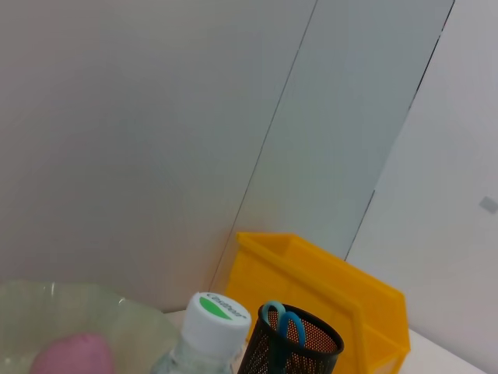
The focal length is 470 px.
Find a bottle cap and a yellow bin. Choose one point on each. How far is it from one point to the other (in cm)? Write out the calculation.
Bottle cap: pixel (216, 322), depth ≈ 21.7 cm
Yellow bin: pixel (277, 266), depth ≈ 57.0 cm
Offset across the image ≈ 6.2 cm
Depth offset = 57.0 - 21.7 = 35.3 cm
Total distance = sqrt(offset across the image^2 + depth offset^2) = sqrt(6.2^2 + 35.3^2) = 35.8 cm
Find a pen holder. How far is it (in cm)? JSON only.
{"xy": [272, 354], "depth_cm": 40.5}
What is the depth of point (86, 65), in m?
0.400
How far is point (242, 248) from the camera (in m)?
0.603
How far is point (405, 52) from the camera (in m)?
0.826
